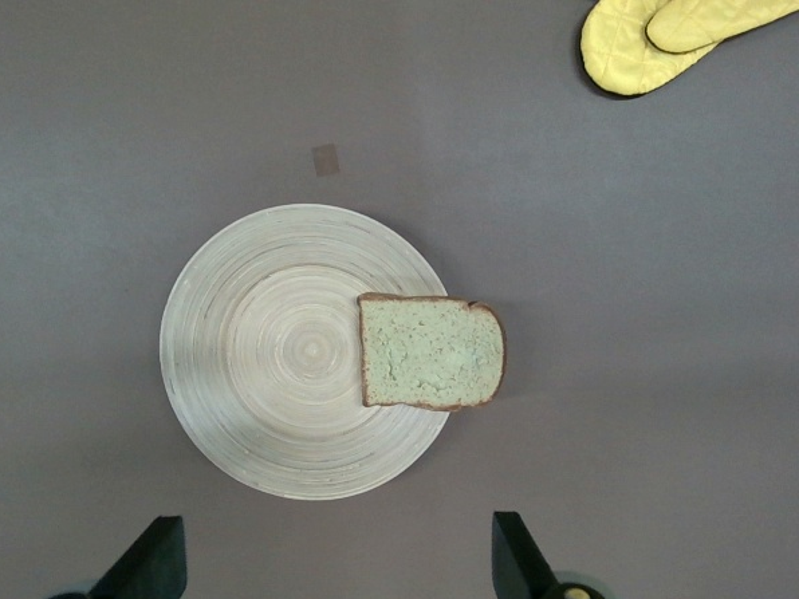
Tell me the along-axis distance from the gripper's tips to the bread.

The gripper's remaining advance to be level with the bread is 33.8cm.

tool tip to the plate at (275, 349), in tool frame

The displacement from the fingertips to the plate in the end-effector frame is 9.4cm to the left, 0.6cm up and 38.4cm forward.

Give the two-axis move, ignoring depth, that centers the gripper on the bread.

The alignment correction needed for the bread in the gripper frame is 6.3cm to the right and 0.9cm up.

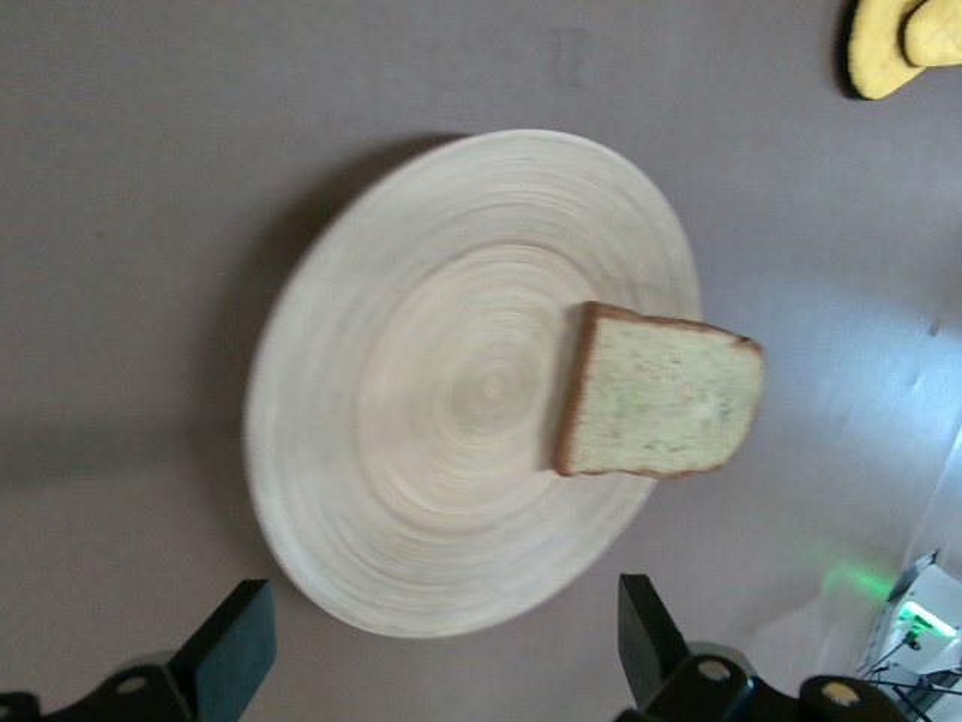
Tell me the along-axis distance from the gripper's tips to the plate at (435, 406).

The gripper's remaining advance to be level with the plate is 17.6cm.

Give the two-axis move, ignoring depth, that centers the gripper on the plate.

The alignment correction needed for the plate in the gripper frame is 1.9cm to the left and 2.4cm up.

